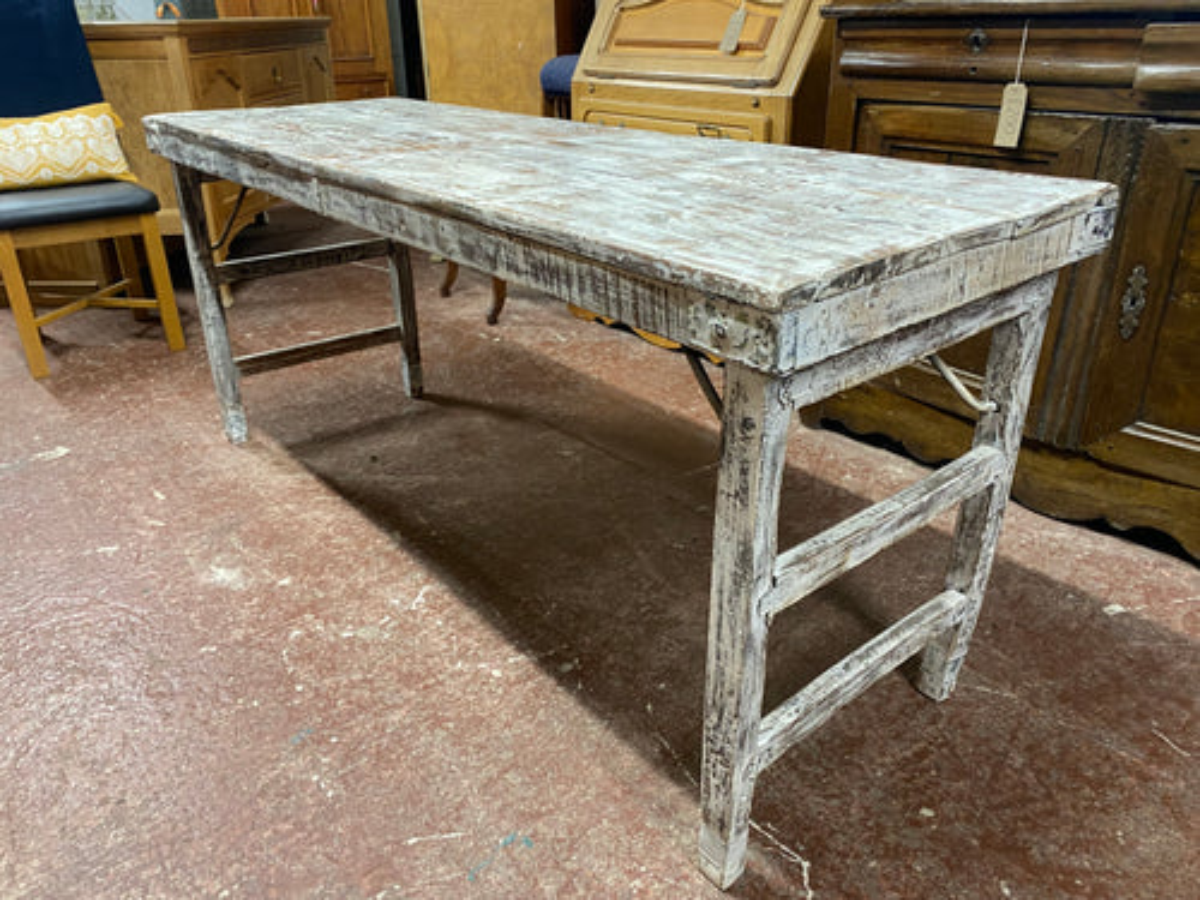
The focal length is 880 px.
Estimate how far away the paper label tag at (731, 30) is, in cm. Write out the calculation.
Edges: (744, 0), (725, 54)
Real size ≈ 15.6 cm
Apparent size = √((744 − 725)² + (54 − 0)²) = 57 px
Distance = focal length × real size ÷ apparent size = 880 × 15.6 ÷ 57 = 240.8 cm
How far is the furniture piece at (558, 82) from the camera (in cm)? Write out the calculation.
Edges: (560, 55), (551, 116)
Real size ≈ 22.3 cm
Apparent size = √((560 − 551)² + (116 − 55)²) = 62 px
Distance = focal length × real size ÷ apparent size = 880 × 22.3 ÷ 62 = 316.5 cm
